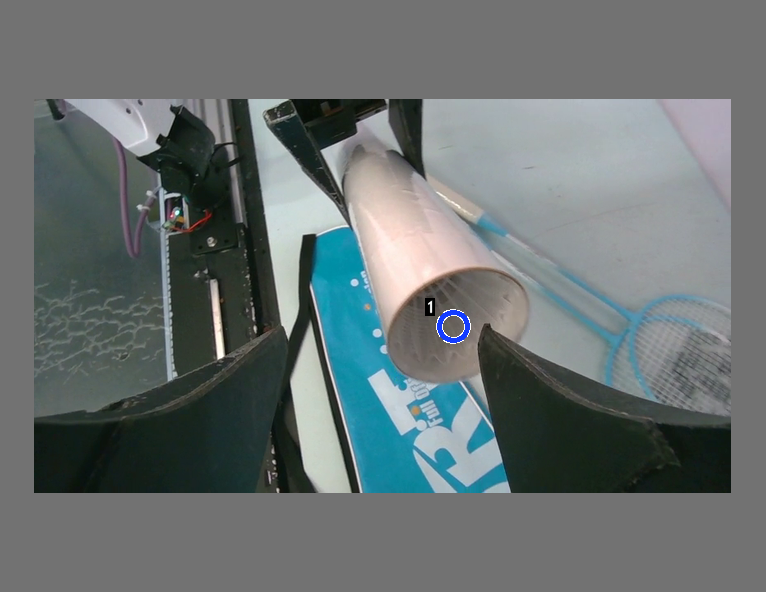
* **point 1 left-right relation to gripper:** right
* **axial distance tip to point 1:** 2.2 centimetres
